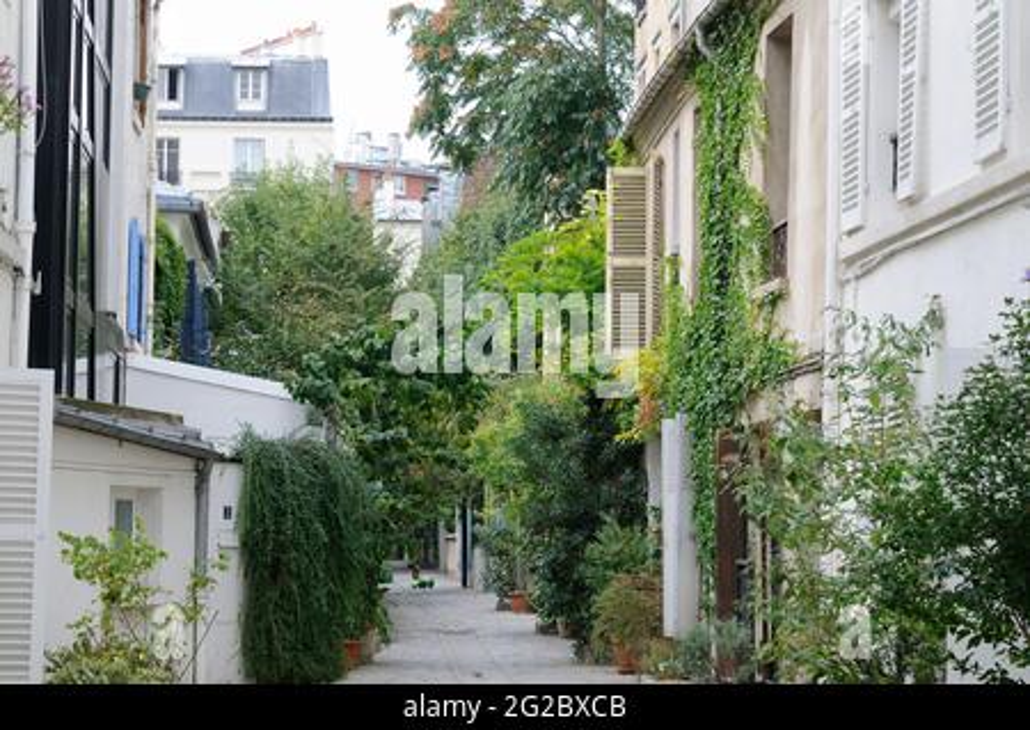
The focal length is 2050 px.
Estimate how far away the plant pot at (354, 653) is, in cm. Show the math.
Edge pixels: (352, 639), (352, 670)
True size ≈ 36.4 cm
Size in pixels = 670 - 639 = 31 px
Distance from the camera = focal length · true size / size in pixels = 2050 · 36.4 / 31 = 2407.1 cm
